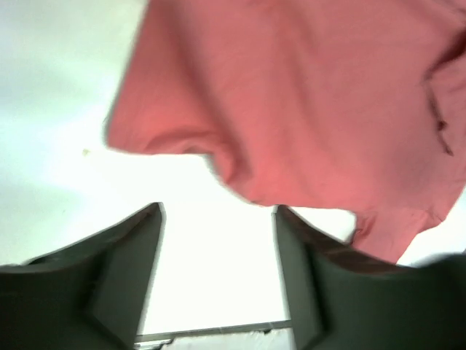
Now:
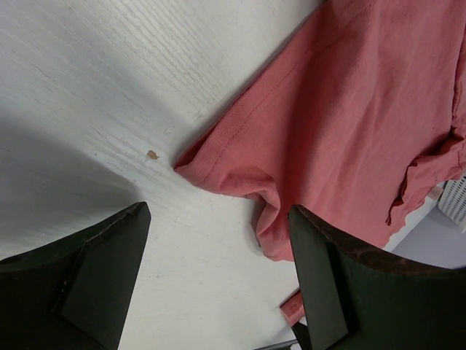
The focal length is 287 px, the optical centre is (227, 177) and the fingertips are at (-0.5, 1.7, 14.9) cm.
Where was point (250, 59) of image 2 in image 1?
[118, 55]
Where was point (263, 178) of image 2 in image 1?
[201, 131]
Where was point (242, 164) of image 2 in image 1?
[166, 127]
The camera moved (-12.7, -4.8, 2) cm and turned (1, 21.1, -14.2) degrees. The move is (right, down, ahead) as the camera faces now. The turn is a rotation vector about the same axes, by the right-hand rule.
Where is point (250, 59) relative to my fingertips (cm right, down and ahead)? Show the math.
In image 1: (118, 55)
Lens distortion: small
Without the rotation = (118, 55) rotated by (-1, -21.1, 14.2) degrees = (18, -8)
Shift in x = 18 − 250 = -232 px
Pixels from centre = 18 − 227 = -209 px
Depth = (focal length × move right − pixels from centre × move ahead) ÷ shift = (287 × (-12.7) − (-209) × 2) ÷ (-232) = (-3644.9 − (-418)) ÷ (-232) = -3226.9 ÷ (-232) = 13.9 cm
Right of the camera = (x − centre x) × depth ÷ focal length = (250 − 227) × 13.9 ÷ 287 = 1.1 cm
Down from the camera = (y − centre y) × depth ÷ focal length = (59 − 177) × 13.9 ÷ 287 = -5.7 cm
From the fingertips = (right, down, depth) − fingertips = (1.1, -5.7, 13.9) − (-0.5, 1.7, 14.9) = (1.6, -7.4, -1.0) cm
Between the fingers? no
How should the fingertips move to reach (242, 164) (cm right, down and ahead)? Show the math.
In image 1: (166, 127)
Lens distortion: small
Without the rotation = (166, 127) rotated by (-1, -21.1, 14.2) degrees = (59, 95)
Shift in x = 59 − 242 = -183 px
Pixels from centre = 59 − 227 = -168 px
Depth = (focal length × move right − pixels from centre × move ahead) ÷ shift = (287 × (-12.7) − (-168) × 2) ÷ (-183) = (-3644.9 − (-336)) ÷ (-183) = -3308.9 ÷ (-183) = 18.1 cm
Right of the camera = (x − centre x) × depth ÷ focal length = (242 − 227) × 18.1 ÷ 287 = 0.9 cm
Down from the camera = (y − centre y) × depth ÷ focal length = (164 − 177) × 18.1 ÷ 287 = -0.8 cm
From the fingertips = (right, down, depth) − fingertips = (0.9, -0.8, 18.1) − (-0.5, 1.7, 14.9) = (1.4, -2.5, 3.2) cm
Between the fingers? no
